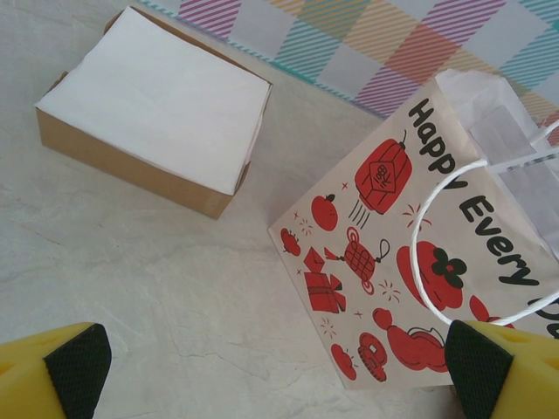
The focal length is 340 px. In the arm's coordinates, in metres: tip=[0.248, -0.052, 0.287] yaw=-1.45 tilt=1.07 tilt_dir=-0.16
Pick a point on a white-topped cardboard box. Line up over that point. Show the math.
White-topped cardboard box: at (155, 109)
Where the gripper would land: (138, 396)
Offset right in the image ≈ -0.042 m, after correcting for the viewing angle (in raw pixels, the point is right of the landing spot)
Offset up in the image ≈ 0.273 m
Image right, in the arm's axes = (cos(yaw), sin(yaw)) = (cos(-1.45), sin(-1.45)) = (0.121, -0.993)
Image up, in the arm's axes = (-sin(yaw), cos(yaw)) = (0.993, 0.121)
Move = offset right × image right + offset up × image up = -0.042 × (0.121, -0.993) + 0.273 × (0.993, 0.121) = (0.266, 0.075) m
Target = tip + move = (0.248, -0.052) + (0.266, 0.075) = (0.514, 0.023) m
Length of the move = √(0.266² + 0.075²) = 0.276 m
Already lined up (within 0.02 m)? 0.276 ≥ 0.02, so no
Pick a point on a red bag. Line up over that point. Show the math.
Red bag: at (381, 178)
Where the gripper would land: (138, 396)
Offset right in the image ≈ 0.130 m
Offset up in the image ≈ 0.145 m
Image right, in the arm's axes = (cos(yaw), sin(yaw)) = (cos(-1.45), sin(-1.45)) = (0.121, -0.993)
Image up, in the arm's axes = (-sin(yaw), cos(yaw)) = (0.993, 0.121)
Move = offset right × image right + offset up × image up = 0.130 × (0.121, -0.993) + 0.145 × (0.993, 0.121) = (0.160, -0.112) m
Target = tip + move = (0.248, -0.052) + (0.160, -0.112) = (0.408, -0.164) m
Length of the move = √(0.160² + (-0.112)²) = 0.195 m
Already lined up (within 0.02 m)? 0.195 ≥ 0.02, so no
